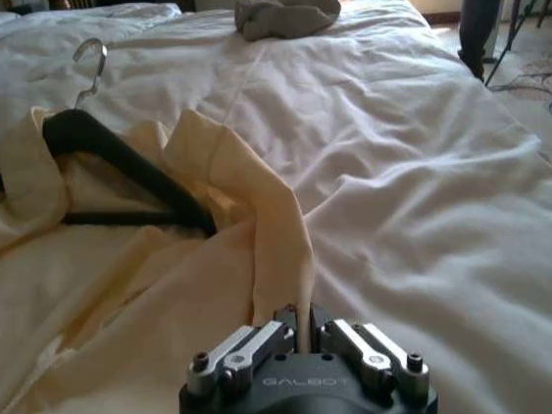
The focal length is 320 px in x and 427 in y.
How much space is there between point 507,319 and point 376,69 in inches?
18.74

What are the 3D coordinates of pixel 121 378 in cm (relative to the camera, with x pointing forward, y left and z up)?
(19.5, 9.6, -7.9)

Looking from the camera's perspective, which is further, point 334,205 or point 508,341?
point 334,205

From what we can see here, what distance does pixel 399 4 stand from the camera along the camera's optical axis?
3.567 feet

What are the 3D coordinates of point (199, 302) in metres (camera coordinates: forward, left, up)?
(0.236, 0.057, -0.053)

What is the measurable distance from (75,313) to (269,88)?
424mm

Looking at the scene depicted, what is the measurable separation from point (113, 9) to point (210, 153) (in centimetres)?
143.0

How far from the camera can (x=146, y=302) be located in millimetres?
228

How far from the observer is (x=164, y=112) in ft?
1.894

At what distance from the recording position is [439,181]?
30.0 centimetres

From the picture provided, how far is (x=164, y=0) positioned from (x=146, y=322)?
2888mm

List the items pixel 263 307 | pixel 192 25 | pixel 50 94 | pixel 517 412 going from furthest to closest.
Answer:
pixel 192 25 > pixel 50 94 > pixel 263 307 > pixel 517 412

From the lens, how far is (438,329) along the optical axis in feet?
0.643

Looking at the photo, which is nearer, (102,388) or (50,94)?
(102,388)

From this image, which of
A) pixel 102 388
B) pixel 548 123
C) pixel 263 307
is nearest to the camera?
pixel 102 388

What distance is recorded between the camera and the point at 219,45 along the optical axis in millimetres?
961

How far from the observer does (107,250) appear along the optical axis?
31.9 centimetres

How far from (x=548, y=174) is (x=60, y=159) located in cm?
53.9

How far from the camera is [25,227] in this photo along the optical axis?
1.102 ft

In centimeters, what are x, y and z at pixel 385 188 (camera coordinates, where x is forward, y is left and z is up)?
(29.8, -10.3, 1.3)

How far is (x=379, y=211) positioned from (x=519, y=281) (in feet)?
0.347

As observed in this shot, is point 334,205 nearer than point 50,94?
Yes

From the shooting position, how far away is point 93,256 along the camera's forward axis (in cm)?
31.5
